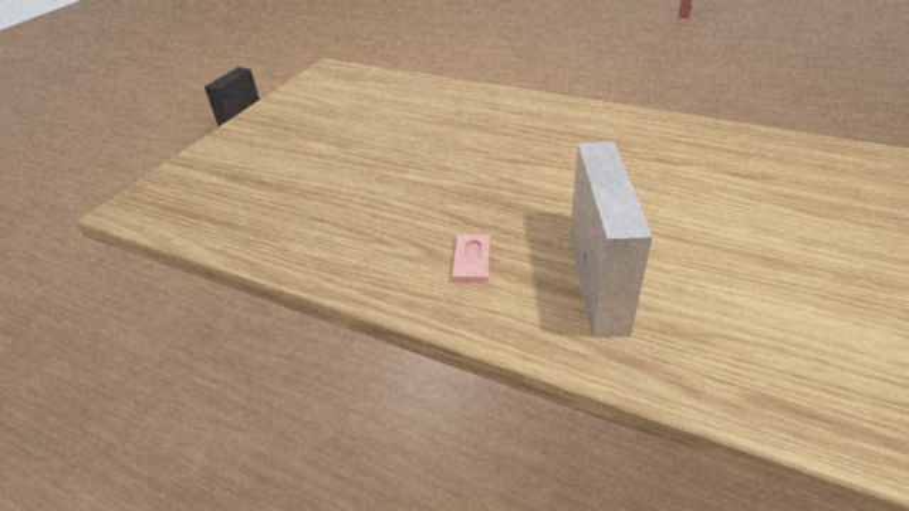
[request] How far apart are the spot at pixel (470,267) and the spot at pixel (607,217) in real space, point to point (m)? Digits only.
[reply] 0.198
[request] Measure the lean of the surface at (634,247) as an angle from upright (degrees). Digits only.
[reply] 0
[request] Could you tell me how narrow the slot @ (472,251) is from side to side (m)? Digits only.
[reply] 0.021
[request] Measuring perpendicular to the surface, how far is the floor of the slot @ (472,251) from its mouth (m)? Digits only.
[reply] 0.006
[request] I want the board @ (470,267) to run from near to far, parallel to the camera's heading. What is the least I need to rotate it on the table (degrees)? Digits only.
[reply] 8
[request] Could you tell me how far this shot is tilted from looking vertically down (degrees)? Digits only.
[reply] 49
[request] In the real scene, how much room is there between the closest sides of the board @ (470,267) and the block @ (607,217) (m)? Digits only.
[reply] 0.101
